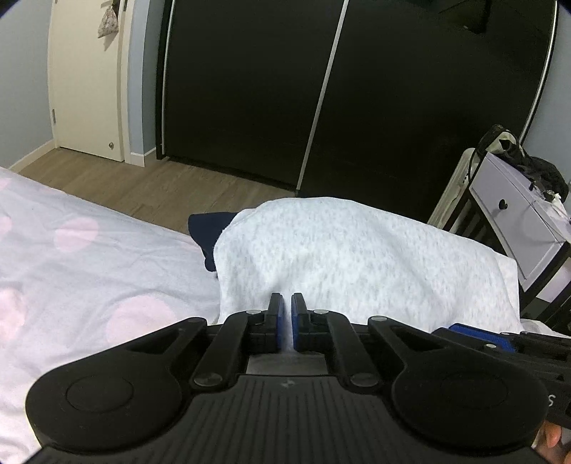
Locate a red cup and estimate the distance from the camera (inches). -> I can't find the red cup in this picture.
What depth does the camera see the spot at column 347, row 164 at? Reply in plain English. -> In camera coordinates, the spot at column 347, row 164 has a depth of 42.7 inches.
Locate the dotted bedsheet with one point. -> column 71, row 271
